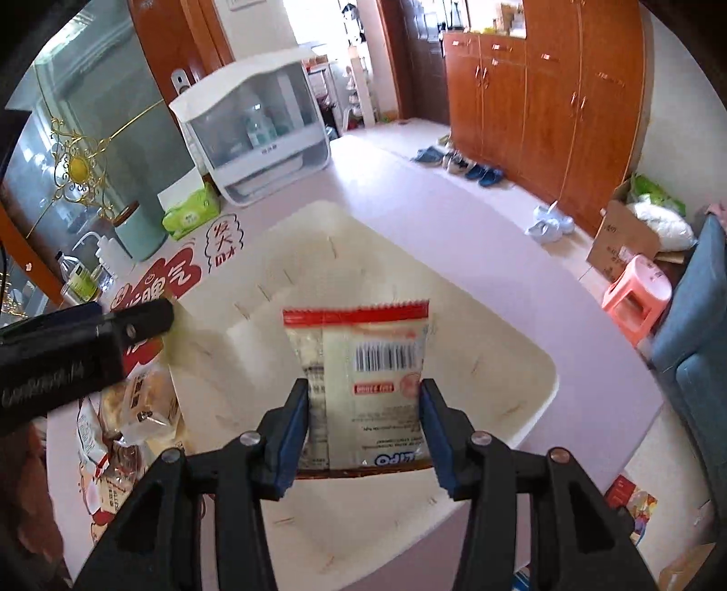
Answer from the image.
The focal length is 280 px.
Can you see the bin? Answer in JSON.
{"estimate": true}
Looking at this photo, what's the depth of the red-and-white snack packet at <363, 364>? Report lengths in cm. Answer in JSON.
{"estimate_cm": 11.4}
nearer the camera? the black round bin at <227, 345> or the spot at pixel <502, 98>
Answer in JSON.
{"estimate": null}
Estimate the distance between the camera and the spot at pixel <164, 260>. Report lengths in cm. Answer in JSON.
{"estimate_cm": 50.1}
